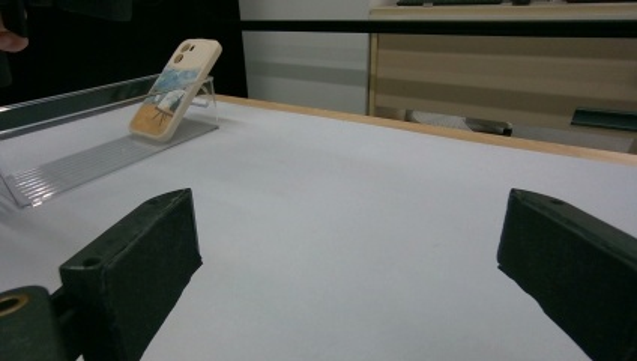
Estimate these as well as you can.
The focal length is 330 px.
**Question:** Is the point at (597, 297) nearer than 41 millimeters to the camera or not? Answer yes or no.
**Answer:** No.

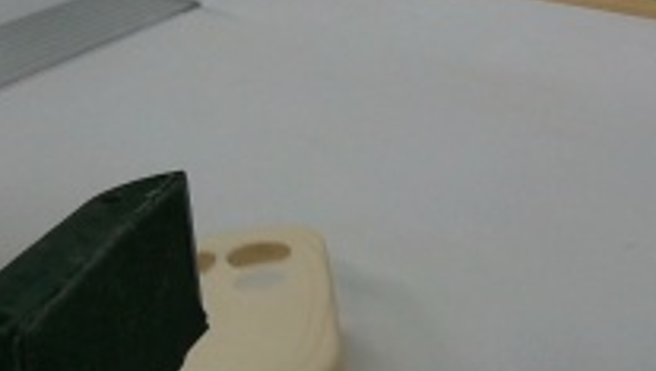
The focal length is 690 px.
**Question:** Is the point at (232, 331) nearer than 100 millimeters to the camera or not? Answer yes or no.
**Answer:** No.

